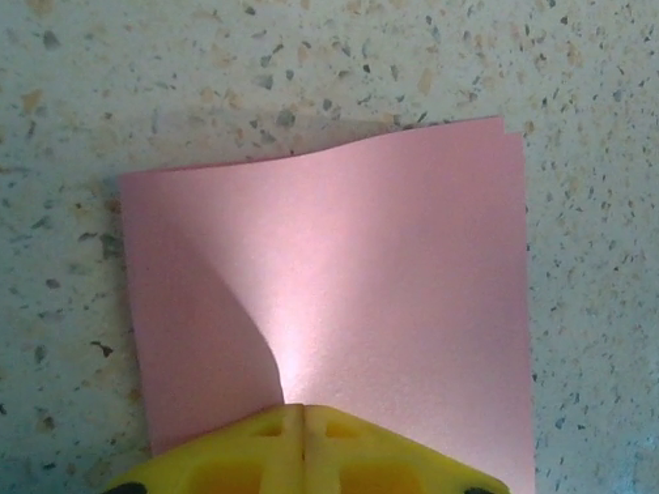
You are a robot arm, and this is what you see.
### Quick one: depth of the surface at [603, 318]?
A. 0.157 m
B. 0.054 m
C. 0.110 m
D. 0.077 m
A. 0.157 m

### In terms of distance to the camera, which is greater: the surface at [583, 250] or the sheet at [373, 284]?
A. the sheet at [373, 284]
B. the surface at [583, 250]
B. the surface at [583, 250]

### I need the actual distance from the surface at [583, 250] to the surface at [544, 262], not the on-screen one. (in m)
0.019 m.

### I'd like the distance from the camera to the surface at [513, 288].
A. 0.067 m
B. 0.127 m
B. 0.127 m

### How do the surface at [650, 214] and the surface at [543, 228] compare, which is closer to the camera?
A. the surface at [650, 214]
B. the surface at [543, 228]
B. the surface at [543, 228]

### Guess how far the surface at [645, 127] is from the lens.
A. 0.162 m
B. 0.350 m
A. 0.162 m

